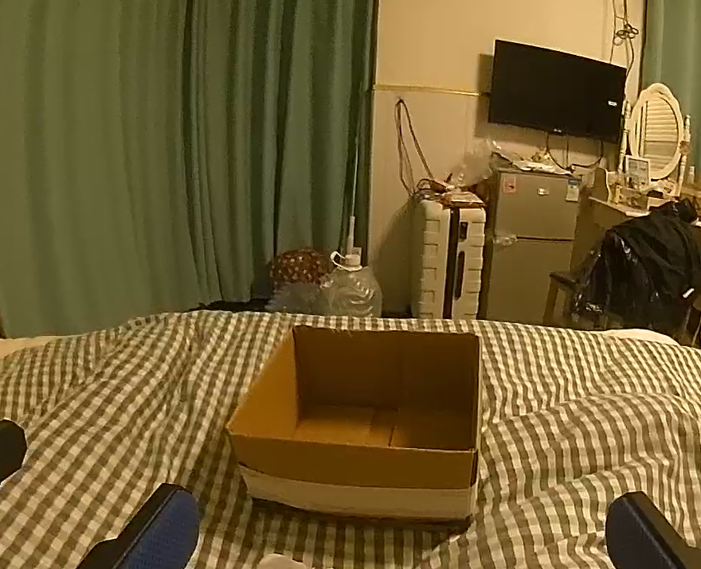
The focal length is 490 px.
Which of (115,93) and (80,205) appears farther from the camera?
(115,93)

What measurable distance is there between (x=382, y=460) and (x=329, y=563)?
4.47 inches

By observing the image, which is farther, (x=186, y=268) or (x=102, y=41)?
(x=186, y=268)

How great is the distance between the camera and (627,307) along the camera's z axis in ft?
4.728

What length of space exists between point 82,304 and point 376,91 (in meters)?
1.686

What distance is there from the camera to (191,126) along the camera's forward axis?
2.296m

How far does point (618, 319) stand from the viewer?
58.34 inches

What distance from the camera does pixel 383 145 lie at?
7.893 feet

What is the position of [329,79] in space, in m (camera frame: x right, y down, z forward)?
(-0.126, -1.046, 2.354)

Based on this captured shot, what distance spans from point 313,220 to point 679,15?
2.445 metres

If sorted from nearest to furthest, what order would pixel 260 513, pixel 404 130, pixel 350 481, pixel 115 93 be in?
pixel 350 481
pixel 260 513
pixel 115 93
pixel 404 130

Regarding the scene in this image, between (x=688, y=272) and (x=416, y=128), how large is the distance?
1.498 metres

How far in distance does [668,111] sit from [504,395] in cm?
248.8

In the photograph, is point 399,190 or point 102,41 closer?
point 102,41

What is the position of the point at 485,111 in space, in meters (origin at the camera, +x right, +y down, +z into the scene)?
(0.657, -0.892, 2.319)

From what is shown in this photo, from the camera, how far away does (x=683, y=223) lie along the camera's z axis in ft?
4.484

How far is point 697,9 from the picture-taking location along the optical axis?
1.997 metres

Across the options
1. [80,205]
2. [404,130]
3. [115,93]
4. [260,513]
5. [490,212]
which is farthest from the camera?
[404,130]

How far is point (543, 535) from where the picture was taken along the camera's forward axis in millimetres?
338

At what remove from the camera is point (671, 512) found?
0.377 m

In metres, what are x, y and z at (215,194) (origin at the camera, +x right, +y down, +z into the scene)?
(-0.707, -0.478, 2.477)

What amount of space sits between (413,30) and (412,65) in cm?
19.2

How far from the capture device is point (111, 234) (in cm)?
155.4
